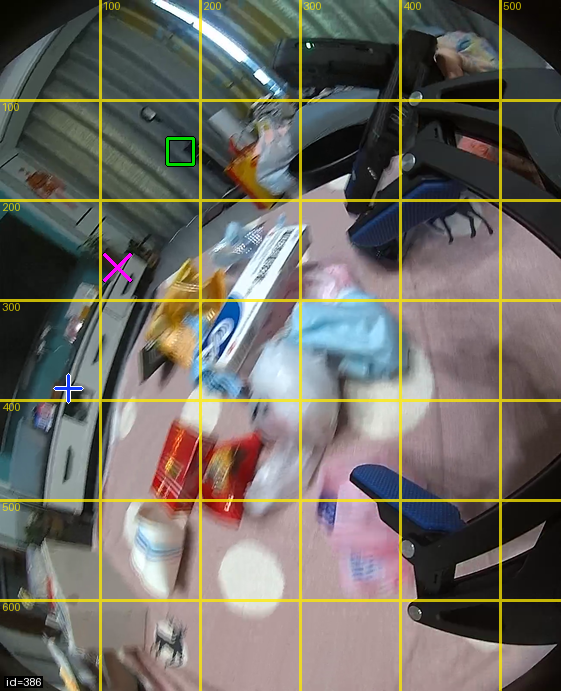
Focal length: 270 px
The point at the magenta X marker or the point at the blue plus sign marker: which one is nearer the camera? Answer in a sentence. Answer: The point at the blue plus sign marker is closer.
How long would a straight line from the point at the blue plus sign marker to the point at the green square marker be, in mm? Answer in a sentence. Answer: It comes to 2043mm.
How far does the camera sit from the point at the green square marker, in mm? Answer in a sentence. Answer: The point at the green square marker sits about 1637mm away.
